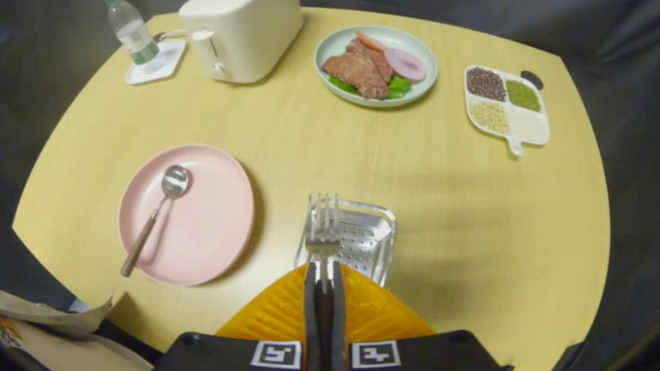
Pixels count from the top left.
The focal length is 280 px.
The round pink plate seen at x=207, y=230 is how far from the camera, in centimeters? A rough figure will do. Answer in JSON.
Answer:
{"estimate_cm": 33}
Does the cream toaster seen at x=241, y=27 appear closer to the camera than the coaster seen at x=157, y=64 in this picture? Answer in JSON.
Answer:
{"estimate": true}
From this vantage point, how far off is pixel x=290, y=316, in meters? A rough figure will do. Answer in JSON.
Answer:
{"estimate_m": 0.10}
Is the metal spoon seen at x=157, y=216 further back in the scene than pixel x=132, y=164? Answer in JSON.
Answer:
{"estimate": false}
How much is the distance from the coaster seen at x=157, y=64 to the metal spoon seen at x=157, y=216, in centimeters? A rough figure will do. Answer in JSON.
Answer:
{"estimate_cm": 39}
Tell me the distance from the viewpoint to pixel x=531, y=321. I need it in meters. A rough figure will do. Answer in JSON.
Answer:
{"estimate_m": 0.26}
